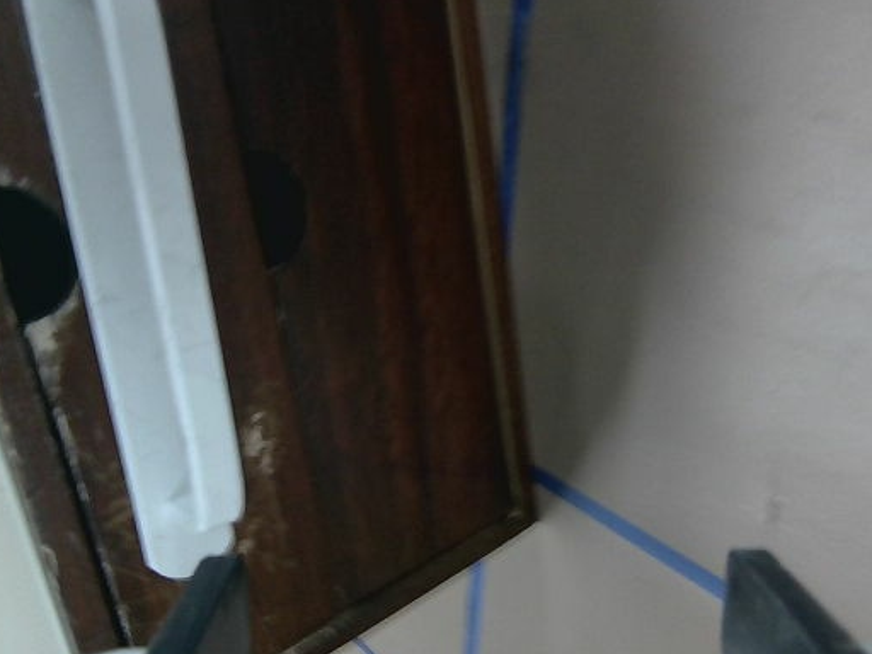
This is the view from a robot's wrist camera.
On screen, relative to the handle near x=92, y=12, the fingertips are lower.
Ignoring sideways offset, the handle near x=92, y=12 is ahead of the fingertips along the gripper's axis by 71 mm.
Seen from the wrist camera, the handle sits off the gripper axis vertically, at 119 mm up.
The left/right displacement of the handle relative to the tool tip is 100 mm to the left.
